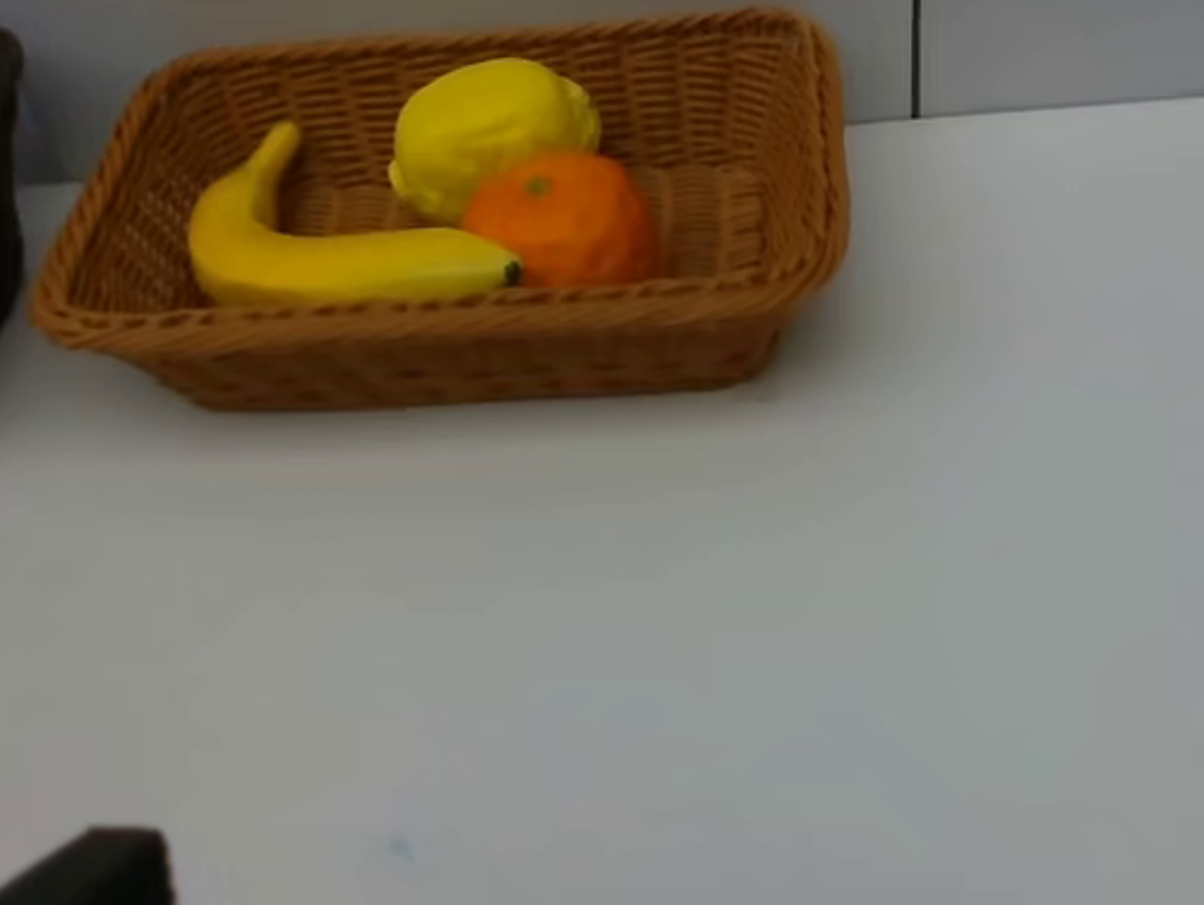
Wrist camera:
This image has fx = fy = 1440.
Input: Turning the photo upside down by flipping it top to bottom, on which side would the banana appear, left or right?
Output: left
Input: If this photo were printed on thin paper and viewed from the printed side, on which side would the banana be: left or right?
Output: left
